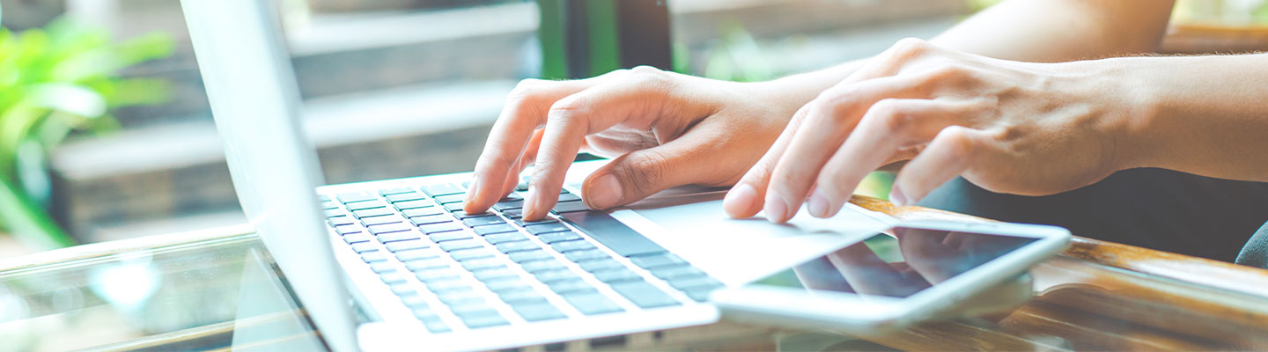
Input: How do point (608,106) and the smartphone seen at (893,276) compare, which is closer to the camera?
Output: The smartphone seen at (893,276) is closer to the camera.
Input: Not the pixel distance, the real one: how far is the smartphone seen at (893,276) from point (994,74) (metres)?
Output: I'd say 0.152 metres.
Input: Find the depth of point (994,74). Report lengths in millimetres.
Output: 519 millimetres from the camera.
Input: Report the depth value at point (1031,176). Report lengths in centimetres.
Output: Roughly 50.0 centimetres.
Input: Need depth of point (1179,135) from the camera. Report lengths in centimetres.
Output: I'd estimate 51.3 centimetres.
